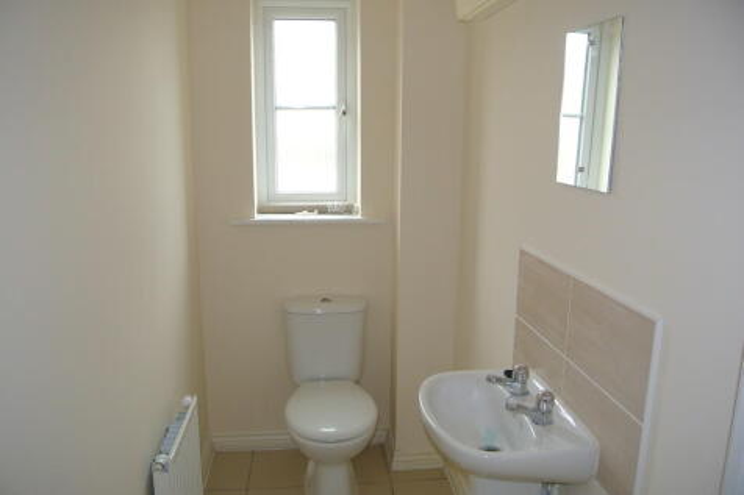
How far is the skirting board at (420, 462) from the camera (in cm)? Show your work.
Edge pixels: (391, 462), (442, 462)
Real span ~ 24.0 cm
Apparent span = 442 - 391 = 51 px
Focal length ~ 560 px
Distance = focal length * real span / apparent span = 560 * 24.0 / 51 = 263.5 cm
